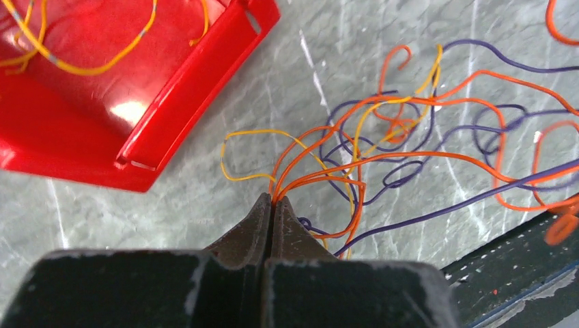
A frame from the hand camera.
how far is it the surface at (513, 191) to the surface at (299, 51)
Answer in centimetres. Answer: 22.3 centimeters
the depth at the surface at (396, 104) in centimetres? Answer: 21.3 centimeters
Work out which of the surface at (299, 51) and the surface at (577, 138) is closer to the camera. Answer: The surface at (299, 51)
What is the distance between the camera and the surface at (513, 191) in centimetres? Answer: 25.5 centimeters
Compute the depth of the surface at (116, 18) in camera coordinates. Answer in centimetres. Answer: 16.1 centimeters
Estimate the camera's range to the surface at (117, 88). Answer in centimetres. Answer: 16.7 centimeters
Let me know the depth of the surface at (96, 104). Answer in centimetres. Answer: 16.6 centimeters
